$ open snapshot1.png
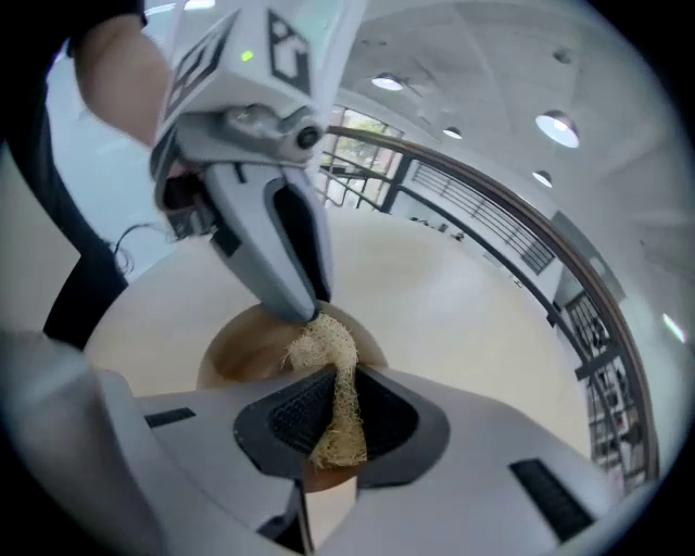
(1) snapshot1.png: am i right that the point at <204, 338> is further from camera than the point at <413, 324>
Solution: no
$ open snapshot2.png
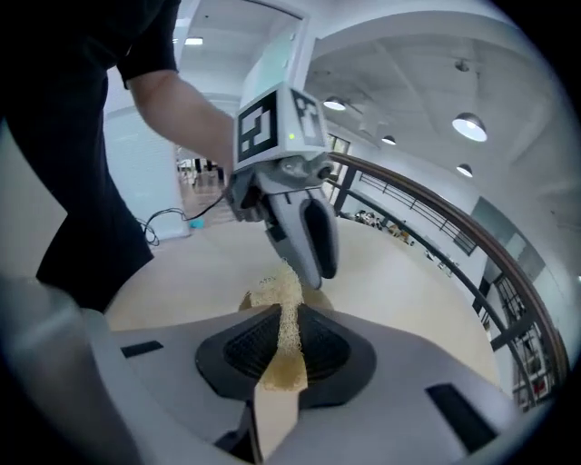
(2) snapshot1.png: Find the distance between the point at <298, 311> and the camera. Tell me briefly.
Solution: Roughly 99mm.
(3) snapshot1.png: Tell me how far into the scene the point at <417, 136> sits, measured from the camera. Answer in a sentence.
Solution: The camera is 3175mm from the point at <417, 136>.
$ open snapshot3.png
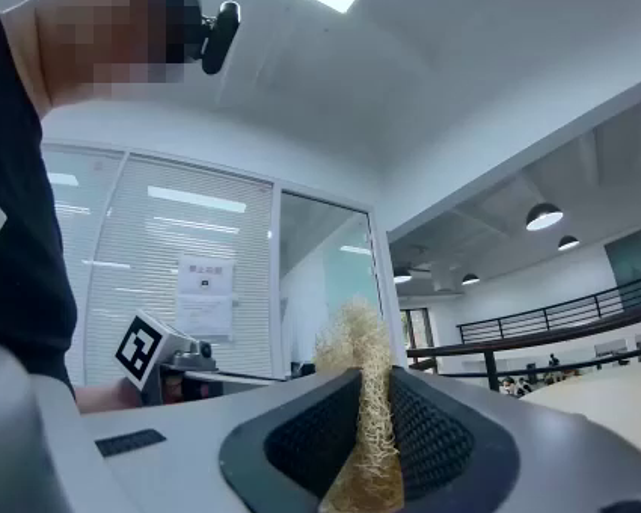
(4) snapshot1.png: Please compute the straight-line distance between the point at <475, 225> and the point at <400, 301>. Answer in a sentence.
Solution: They're about 4743mm apart.
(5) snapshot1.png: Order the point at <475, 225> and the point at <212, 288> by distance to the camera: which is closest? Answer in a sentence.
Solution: The point at <212, 288> is closer.
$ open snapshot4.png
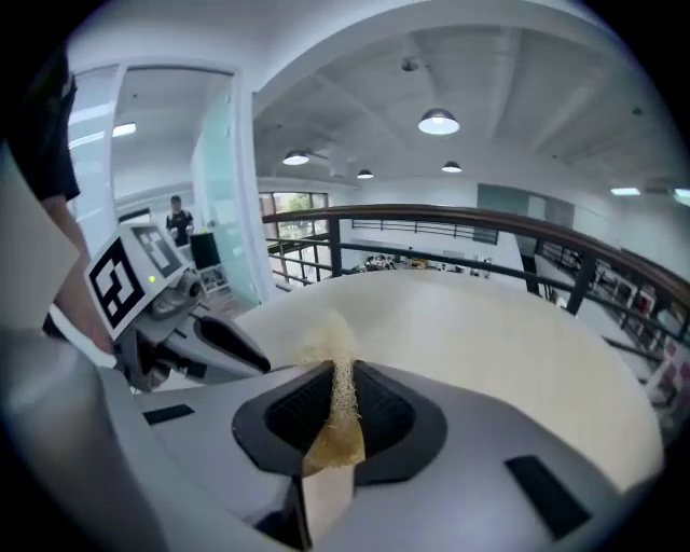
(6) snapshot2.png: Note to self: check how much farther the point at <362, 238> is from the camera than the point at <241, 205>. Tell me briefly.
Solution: 263mm farther.
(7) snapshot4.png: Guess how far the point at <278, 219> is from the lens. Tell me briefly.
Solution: Depth: 1147mm.
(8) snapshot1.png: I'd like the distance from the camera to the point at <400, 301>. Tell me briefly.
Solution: Maybe 217mm.
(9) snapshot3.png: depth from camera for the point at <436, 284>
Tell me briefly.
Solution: Depth: 3503mm.
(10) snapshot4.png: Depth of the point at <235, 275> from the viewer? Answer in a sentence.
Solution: It's about 1389mm away.
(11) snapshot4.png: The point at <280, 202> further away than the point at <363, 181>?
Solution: no
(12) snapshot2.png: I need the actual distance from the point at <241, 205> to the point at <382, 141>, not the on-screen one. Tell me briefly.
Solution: Roughly 4952mm in a straight line.
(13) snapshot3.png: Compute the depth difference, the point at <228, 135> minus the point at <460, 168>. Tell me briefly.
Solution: Just about 326mm.
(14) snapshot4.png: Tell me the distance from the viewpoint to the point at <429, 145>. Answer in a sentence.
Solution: That's 2905mm.
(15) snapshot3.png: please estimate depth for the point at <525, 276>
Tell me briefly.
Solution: About 3451mm from the camera.
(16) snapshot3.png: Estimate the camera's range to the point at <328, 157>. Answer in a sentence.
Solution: I'd say 1796mm.
